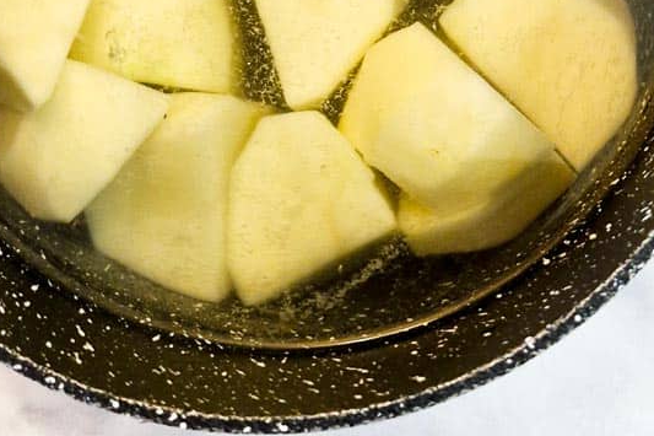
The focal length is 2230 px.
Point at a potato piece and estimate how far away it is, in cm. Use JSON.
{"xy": [438, 125], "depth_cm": 42.8}
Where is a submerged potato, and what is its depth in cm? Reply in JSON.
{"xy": [177, 195], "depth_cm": 43.6}
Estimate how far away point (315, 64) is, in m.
0.436
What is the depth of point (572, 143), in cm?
43.3
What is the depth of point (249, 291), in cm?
43.9
